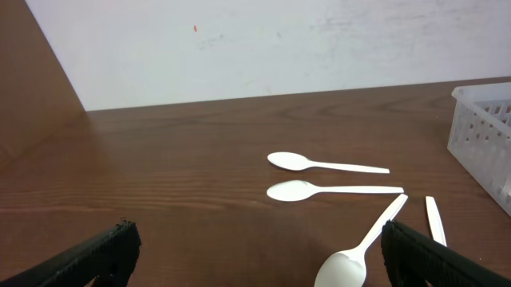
How far am I from the utensil @ x=343, y=272, measured at the fingertips?
a. 11.0 in
b. 24.5 in
c. 7.4 in
d. 16.4 in
c.
What distance along the pointing axis separates the jaws from the white spoon @ x=288, y=160?
a. 10.4 in
b. 5.6 in
c. 1.7 in
d. 3.1 in
a.
Q: how far are the fingertips from the white basket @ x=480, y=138?
a. 27.8 in
b. 13.0 in
b.
